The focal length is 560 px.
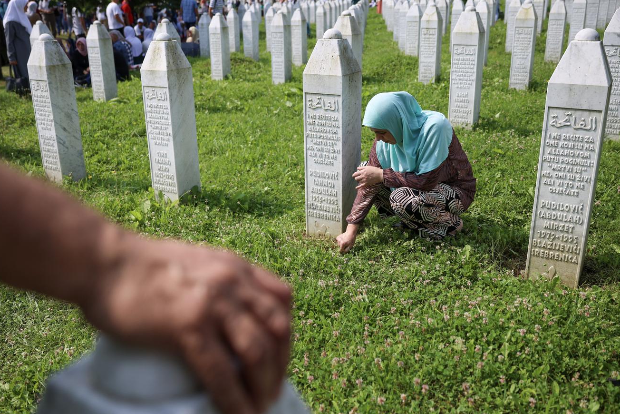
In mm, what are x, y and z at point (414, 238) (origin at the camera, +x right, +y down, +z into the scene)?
(900, 273, 4788)

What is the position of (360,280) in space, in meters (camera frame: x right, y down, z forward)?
(0.39, 0.56, 4.24)

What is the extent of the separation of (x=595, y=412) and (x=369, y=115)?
258cm

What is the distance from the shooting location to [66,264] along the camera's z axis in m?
0.73

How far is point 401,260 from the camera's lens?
451cm

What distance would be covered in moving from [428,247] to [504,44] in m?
14.8

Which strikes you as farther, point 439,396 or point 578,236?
point 578,236

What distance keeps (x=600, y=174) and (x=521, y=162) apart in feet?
2.79

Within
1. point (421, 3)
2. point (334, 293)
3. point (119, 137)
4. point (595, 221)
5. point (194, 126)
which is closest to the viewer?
point (334, 293)

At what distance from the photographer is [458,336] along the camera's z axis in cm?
346

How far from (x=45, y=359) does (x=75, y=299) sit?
319 centimetres

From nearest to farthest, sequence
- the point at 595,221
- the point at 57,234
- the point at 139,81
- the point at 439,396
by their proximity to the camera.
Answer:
the point at 57,234
the point at 439,396
the point at 595,221
the point at 139,81

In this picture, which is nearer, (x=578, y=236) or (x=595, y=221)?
(x=578, y=236)

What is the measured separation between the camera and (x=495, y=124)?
27.8 ft

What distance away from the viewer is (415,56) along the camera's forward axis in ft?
47.9

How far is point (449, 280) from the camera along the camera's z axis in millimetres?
4134

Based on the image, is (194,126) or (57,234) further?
(194,126)

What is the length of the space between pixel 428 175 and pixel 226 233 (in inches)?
74.5

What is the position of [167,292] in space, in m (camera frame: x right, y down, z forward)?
(-0.19, 0.11, 0.72)

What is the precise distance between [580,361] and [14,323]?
3.81 metres

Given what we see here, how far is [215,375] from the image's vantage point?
2.35 feet

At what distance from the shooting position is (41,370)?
3378 millimetres

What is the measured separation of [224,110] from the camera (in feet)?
33.8
